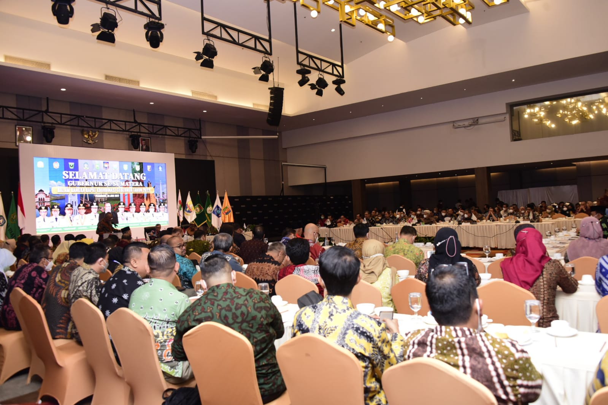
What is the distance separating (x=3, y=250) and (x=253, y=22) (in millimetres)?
7905

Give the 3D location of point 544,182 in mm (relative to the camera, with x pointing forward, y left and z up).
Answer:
(16922, -9234, 780)

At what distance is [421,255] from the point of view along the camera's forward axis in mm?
5094

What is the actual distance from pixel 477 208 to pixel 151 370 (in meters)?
13.2

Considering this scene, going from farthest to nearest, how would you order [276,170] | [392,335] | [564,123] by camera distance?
[276,170]
[564,123]
[392,335]

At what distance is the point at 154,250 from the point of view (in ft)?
9.37

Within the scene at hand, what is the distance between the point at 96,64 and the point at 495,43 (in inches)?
428

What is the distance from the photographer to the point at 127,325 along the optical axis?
97.8 inches

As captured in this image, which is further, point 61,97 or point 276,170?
point 276,170

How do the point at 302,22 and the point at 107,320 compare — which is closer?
the point at 107,320

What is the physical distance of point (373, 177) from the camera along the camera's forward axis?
16984mm

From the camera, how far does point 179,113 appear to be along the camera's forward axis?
1486cm

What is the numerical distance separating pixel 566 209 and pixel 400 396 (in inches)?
489

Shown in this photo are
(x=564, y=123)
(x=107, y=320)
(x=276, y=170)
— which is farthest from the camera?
(x=276, y=170)

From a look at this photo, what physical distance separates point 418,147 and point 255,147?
21.4 ft

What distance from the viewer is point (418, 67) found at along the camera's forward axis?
13.4 meters

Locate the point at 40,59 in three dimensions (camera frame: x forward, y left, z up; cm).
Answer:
(1081, 645, 352)

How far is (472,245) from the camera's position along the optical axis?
1112cm

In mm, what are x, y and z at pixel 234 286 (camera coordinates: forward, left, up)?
(2299, 361, -439)

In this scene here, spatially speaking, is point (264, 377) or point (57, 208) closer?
point (264, 377)

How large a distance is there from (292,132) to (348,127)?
112 inches

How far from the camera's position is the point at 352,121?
57.2 ft

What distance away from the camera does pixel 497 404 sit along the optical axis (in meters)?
1.47
